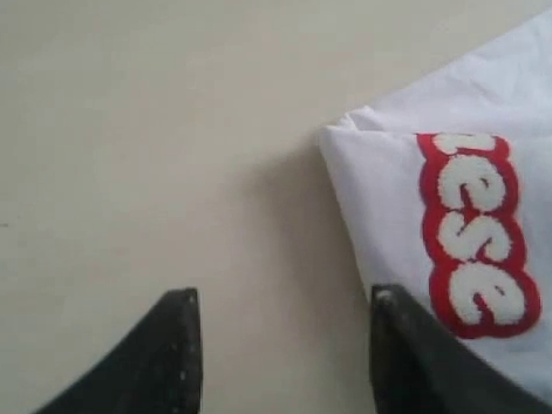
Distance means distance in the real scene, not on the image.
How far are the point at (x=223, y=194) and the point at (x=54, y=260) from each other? Going straight from the point at (x=223, y=194) to the point at (x=54, y=260) covers 118 millimeters.
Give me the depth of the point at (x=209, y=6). By my estimate, the point at (x=209, y=6) is 452 millimeters from the camera.
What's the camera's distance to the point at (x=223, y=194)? The point at (x=223, y=194) is at a depth of 405 millimeters.
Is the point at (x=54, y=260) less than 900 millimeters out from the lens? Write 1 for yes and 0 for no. 1
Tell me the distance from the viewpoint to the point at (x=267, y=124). The z-distance from the camera to the point at (x=267, y=124) is 425 millimeters.
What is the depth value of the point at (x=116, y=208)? Along the camera's viewing axis, the point at (x=116, y=208) is 392 millimeters out.
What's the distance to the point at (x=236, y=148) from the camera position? In camera coordinates, the point at (x=236, y=148) has a depth of 417 millimeters.
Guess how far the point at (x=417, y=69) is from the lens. The range from the camera to the point at (x=417, y=69) is 455 millimeters.
